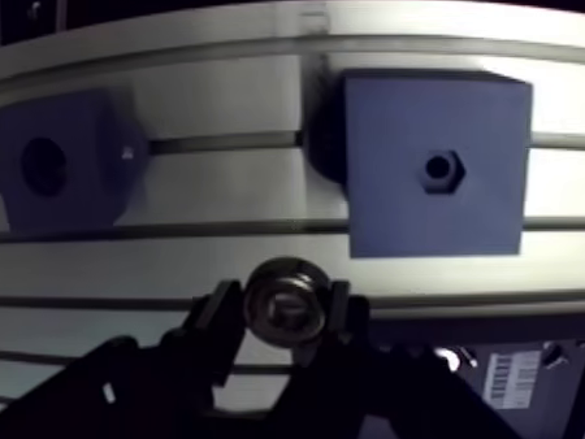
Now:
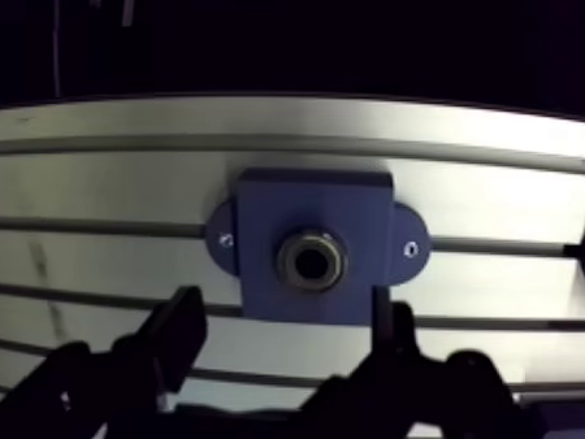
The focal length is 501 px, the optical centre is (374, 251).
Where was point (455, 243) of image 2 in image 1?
[176, 147]
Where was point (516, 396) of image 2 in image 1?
hidden
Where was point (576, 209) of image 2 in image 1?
[286, 92]
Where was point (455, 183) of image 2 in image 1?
[158, 86]
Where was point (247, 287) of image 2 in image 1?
[6, 204]
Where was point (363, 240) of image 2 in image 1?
[73, 147]
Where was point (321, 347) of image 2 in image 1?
[87, 264]
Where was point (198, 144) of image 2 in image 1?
out of view
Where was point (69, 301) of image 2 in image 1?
out of view
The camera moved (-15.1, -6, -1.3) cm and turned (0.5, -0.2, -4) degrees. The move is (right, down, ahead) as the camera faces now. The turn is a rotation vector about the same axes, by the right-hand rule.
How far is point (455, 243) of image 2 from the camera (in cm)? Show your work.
Same point in image 1: (176, 147)
Lens distortion: too large to triangulate
Depth by eye ≈ 27.5 cm
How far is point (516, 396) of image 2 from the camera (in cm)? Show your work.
Same point in image 1: hidden, so can't triangulate
Depth by eye ≈ 31.6 cm
